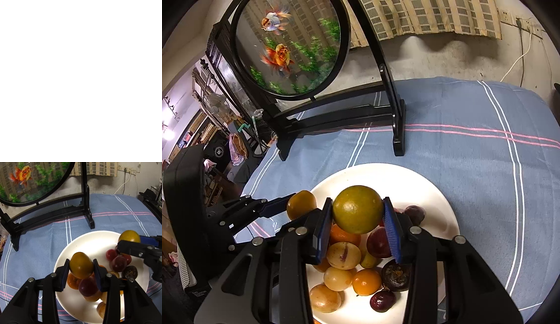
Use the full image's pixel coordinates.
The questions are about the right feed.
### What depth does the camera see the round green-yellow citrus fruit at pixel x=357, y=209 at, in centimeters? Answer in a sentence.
The estimated depth of the round green-yellow citrus fruit at pixel x=357, y=209 from the camera is 9.9 centimeters.

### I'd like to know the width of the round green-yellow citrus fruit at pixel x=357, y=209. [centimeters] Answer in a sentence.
The true width of the round green-yellow citrus fruit at pixel x=357, y=209 is 3.6 centimeters.

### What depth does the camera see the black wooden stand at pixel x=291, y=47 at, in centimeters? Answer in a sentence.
In camera coordinates, the black wooden stand at pixel x=291, y=47 has a depth of 20.4 centimeters.

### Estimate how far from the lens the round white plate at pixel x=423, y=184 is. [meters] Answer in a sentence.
Looking through the camera, the round white plate at pixel x=423, y=184 is about 0.187 meters away.

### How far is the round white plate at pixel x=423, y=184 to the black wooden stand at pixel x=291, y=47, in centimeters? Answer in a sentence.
Between the round white plate at pixel x=423, y=184 and the black wooden stand at pixel x=291, y=47, the distance is 32.2 centimeters.

